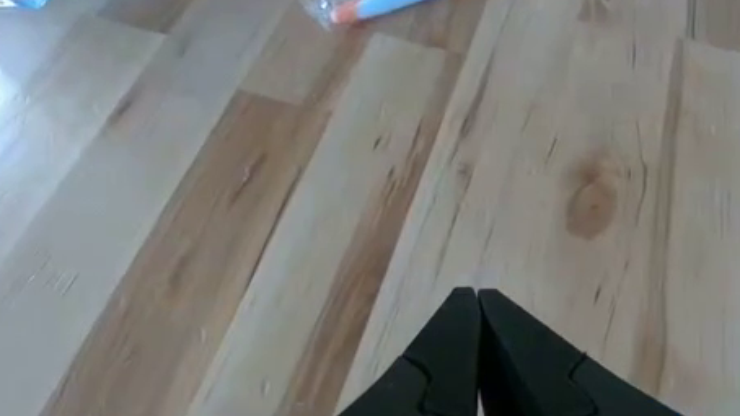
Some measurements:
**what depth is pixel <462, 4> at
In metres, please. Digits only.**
0.251

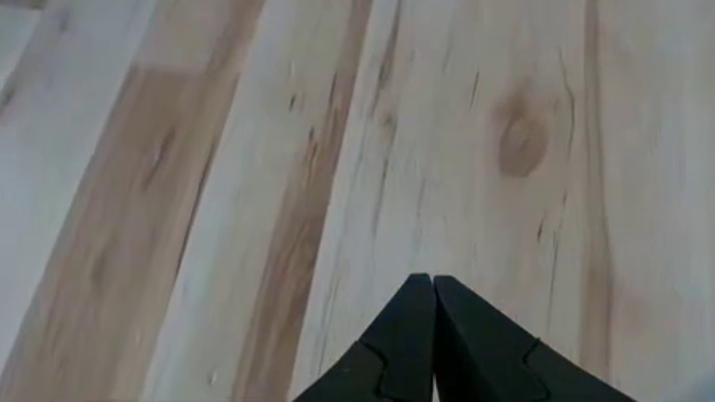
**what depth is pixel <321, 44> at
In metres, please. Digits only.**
0.211

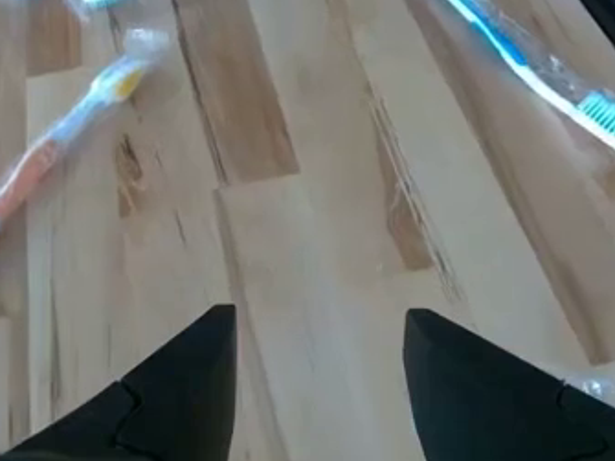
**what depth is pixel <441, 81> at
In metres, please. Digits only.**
0.316

